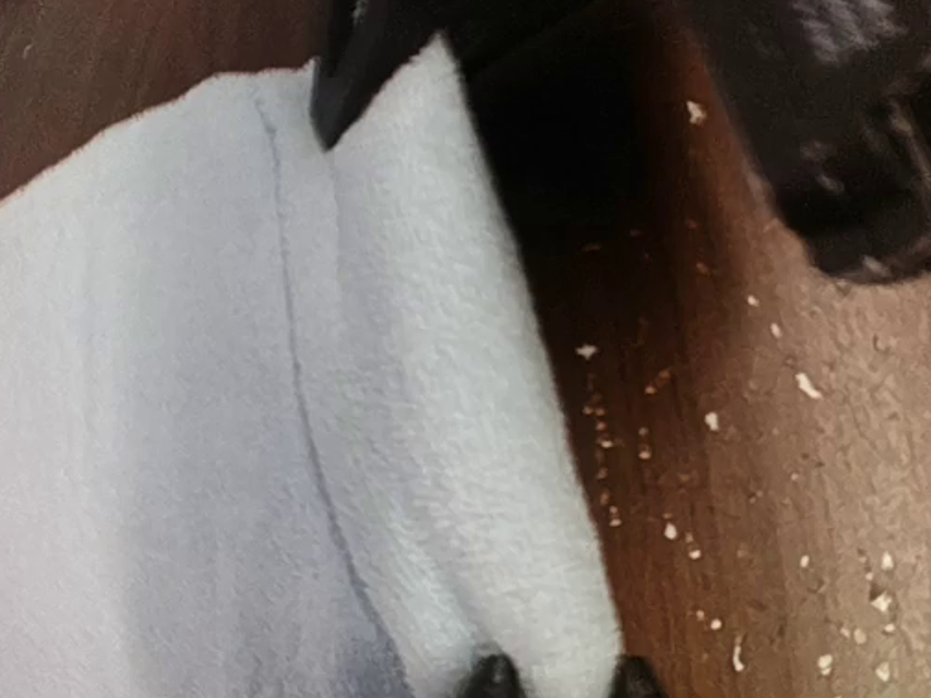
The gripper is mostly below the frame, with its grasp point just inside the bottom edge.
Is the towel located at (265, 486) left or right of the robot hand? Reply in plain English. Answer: Easy: left.
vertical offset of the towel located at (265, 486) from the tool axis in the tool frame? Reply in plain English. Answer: 0.6 inches up in the wrist view.
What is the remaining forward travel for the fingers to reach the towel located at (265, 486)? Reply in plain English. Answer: About 1.3 inches, forward only.
